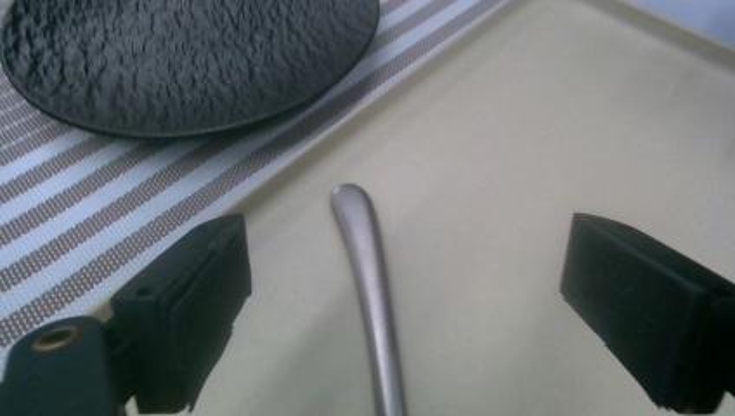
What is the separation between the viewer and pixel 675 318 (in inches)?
2.53

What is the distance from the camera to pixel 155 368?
62mm

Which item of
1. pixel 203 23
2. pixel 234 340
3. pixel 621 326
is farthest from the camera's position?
pixel 203 23

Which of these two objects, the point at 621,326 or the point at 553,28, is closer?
the point at 621,326

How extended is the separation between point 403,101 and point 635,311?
16.1 cm

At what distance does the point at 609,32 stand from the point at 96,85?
0.317 metres

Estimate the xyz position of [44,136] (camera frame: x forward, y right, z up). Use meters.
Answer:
(0.196, -0.170, 0.038)

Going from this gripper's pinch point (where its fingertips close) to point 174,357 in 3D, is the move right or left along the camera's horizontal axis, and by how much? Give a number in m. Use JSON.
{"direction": "left", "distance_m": 0.042}

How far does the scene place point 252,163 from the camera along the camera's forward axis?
0.192 meters

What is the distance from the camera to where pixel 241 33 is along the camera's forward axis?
0.230m

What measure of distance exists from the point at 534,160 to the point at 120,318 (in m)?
0.192

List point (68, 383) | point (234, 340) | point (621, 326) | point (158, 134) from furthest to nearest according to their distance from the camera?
point (158, 134), point (234, 340), point (621, 326), point (68, 383)

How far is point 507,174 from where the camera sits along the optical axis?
19.1cm

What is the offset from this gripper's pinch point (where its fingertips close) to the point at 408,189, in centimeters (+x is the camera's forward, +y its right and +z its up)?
(7.1, 1.0, 1.7)

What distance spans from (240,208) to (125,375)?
0.362 feet

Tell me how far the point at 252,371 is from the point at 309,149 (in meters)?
0.098

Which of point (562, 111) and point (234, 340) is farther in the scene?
point (562, 111)

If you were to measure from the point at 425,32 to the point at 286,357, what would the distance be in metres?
0.212

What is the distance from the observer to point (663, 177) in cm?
19.6

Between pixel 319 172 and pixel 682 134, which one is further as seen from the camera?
pixel 682 134

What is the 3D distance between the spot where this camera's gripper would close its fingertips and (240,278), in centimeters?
4.8

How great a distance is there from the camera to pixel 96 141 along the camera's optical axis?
0.642 feet

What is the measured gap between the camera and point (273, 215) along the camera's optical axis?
0.173 metres

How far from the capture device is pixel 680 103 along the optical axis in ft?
0.736

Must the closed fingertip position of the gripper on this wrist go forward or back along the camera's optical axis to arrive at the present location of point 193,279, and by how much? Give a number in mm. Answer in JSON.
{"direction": "back", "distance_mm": 44}

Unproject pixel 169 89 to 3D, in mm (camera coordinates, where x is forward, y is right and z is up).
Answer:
(202, -107, 64)

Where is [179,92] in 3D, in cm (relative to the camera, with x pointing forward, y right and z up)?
(20.1, -10.1, 6.2)
